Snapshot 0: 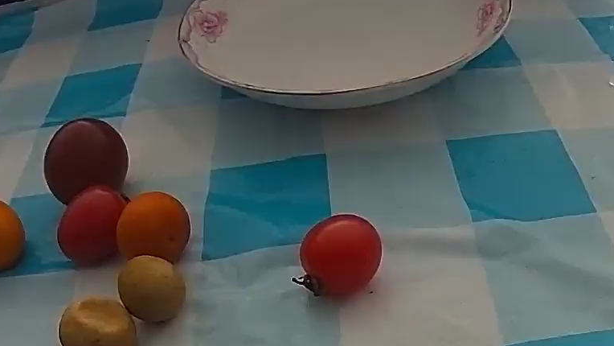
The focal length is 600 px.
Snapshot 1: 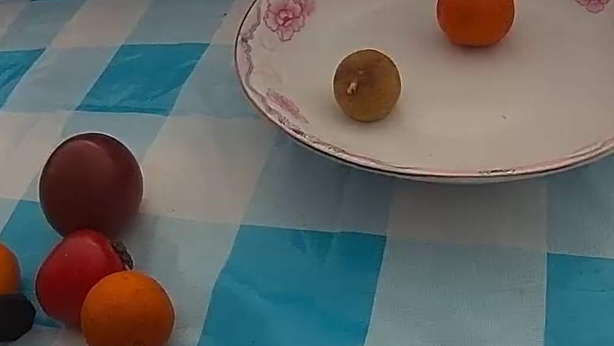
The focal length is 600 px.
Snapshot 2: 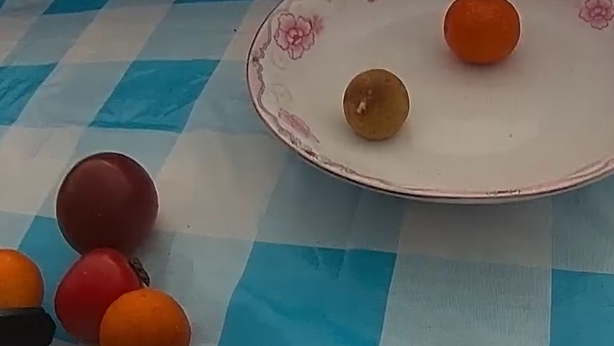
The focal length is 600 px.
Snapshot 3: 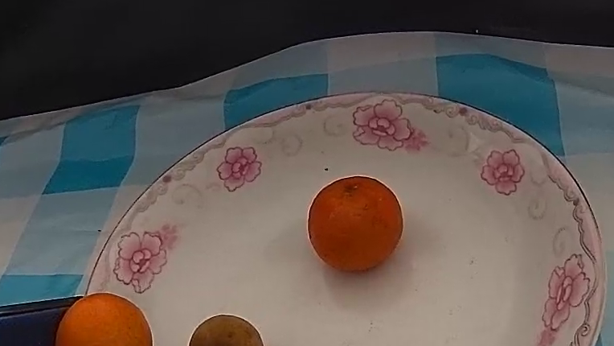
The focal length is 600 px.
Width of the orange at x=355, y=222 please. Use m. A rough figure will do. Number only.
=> 0.04
